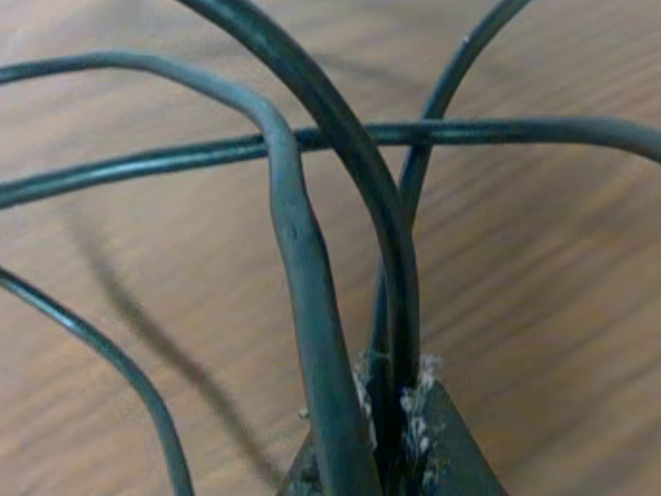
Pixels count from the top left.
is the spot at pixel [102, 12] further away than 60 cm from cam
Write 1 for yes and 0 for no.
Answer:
0
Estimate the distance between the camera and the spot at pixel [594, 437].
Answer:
About 16.1 cm.
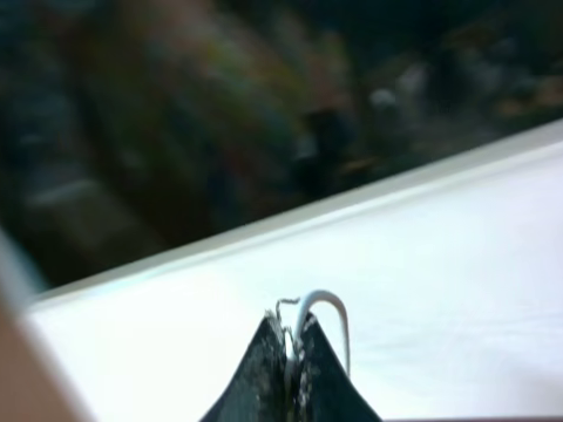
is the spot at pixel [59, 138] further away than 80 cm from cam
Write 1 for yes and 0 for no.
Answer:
1
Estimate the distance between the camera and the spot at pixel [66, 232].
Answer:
About 101.7 cm.
